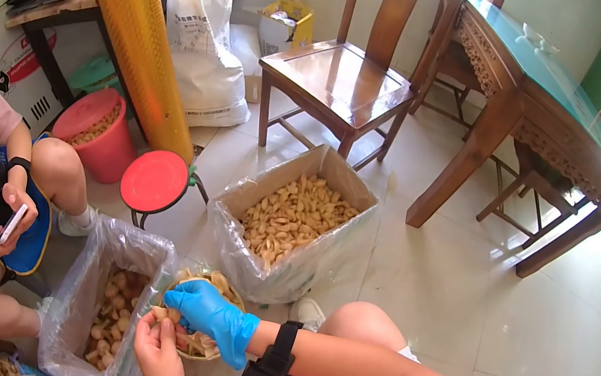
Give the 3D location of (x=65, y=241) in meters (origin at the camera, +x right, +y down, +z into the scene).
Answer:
(-0.855, 0.175, 0.760)

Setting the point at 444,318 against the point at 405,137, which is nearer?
the point at 444,318

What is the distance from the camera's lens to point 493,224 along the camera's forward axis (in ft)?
3.676

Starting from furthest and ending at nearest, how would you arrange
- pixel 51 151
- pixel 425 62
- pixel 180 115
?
pixel 180 115 > pixel 425 62 > pixel 51 151

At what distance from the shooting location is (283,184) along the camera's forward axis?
842mm

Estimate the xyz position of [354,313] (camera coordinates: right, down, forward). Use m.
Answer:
(0.085, 0.183, 0.390)

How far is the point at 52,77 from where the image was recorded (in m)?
0.914

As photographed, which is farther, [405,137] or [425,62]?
[405,137]

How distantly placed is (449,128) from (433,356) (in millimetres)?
1064

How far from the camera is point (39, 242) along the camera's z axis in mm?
485

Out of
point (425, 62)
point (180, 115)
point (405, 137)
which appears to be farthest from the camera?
point (405, 137)

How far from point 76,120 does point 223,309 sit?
3.182 feet

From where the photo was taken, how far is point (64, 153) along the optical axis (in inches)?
18.67

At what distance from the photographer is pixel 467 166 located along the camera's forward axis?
0.747 meters

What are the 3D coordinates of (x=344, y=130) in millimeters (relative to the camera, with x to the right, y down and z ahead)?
(122, -156, 758)

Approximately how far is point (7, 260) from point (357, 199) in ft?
3.326

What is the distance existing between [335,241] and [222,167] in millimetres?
632

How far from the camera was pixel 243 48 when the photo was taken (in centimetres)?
119.5

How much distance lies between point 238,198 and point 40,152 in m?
0.520

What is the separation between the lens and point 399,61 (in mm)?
1534

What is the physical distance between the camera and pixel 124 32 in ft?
1.770

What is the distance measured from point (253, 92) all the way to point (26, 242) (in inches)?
43.36

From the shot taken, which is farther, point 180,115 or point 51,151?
point 180,115
